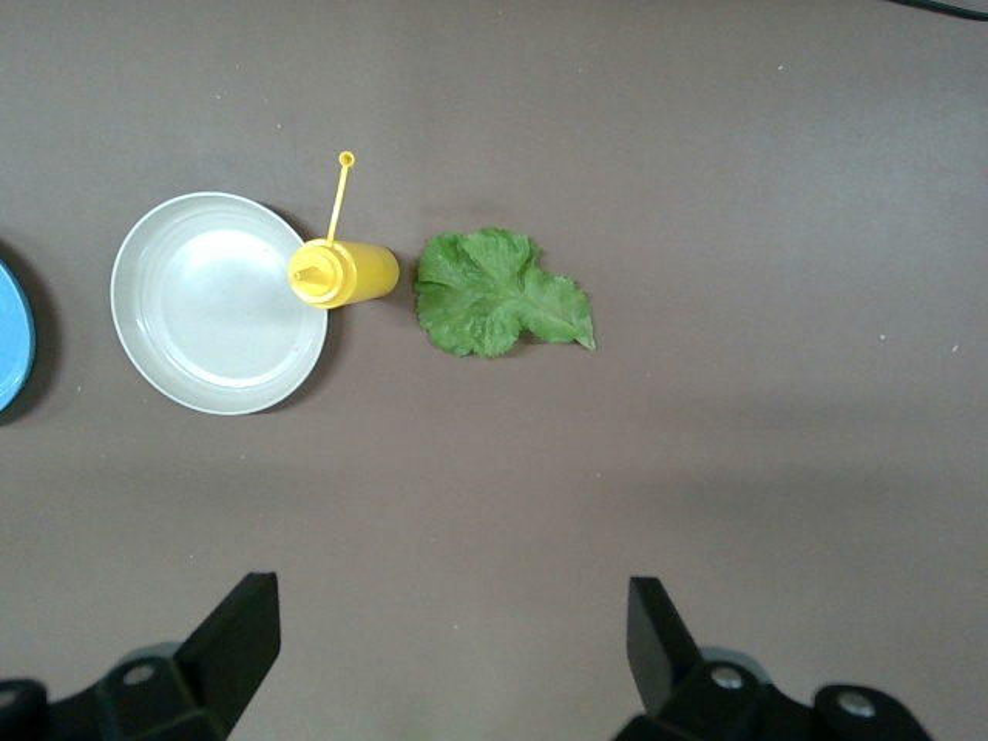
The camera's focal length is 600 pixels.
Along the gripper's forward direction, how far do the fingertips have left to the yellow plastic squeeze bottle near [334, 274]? ~23.9 centimeters
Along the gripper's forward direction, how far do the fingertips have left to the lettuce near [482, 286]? ~37.2 centimeters
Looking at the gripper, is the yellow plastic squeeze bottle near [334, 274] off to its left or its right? Left
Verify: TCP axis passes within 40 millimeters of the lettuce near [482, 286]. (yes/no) No
